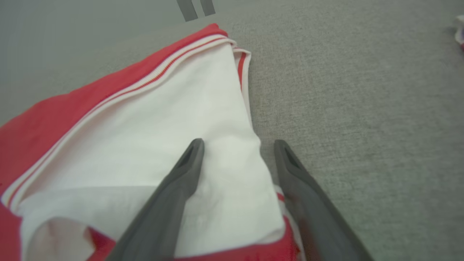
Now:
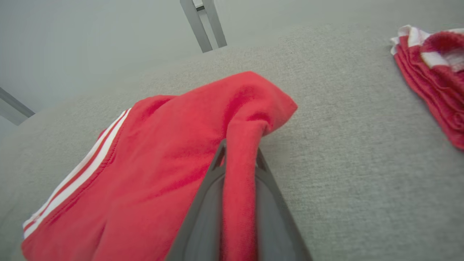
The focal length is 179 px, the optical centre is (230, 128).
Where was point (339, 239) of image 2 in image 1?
out of view
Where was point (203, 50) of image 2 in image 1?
[187, 20]
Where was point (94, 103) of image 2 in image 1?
[36, 89]
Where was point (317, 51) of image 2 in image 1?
[339, 28]
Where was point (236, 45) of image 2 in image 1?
[223, 14]
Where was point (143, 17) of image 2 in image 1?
out of view
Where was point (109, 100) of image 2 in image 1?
[51, 88]
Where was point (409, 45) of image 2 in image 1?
out of view
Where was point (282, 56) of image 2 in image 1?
[287, 32]
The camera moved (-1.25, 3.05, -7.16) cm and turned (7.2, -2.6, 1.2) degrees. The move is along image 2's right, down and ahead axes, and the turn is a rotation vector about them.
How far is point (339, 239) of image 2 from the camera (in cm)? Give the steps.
In image 1: out of view, so can't triangulate
Depth ~ 10.0 cm
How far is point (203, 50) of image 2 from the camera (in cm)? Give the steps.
In image 1: (187, 20)
Lens distortion: small
Without the rotation = (187, 20) rotated by (-7.2, 2.6, -1.2) degrees = (196, 50)
Parallax in x = 196 - 203 = -7 px, too small to triangulate
Depth ~ 66.1 cm
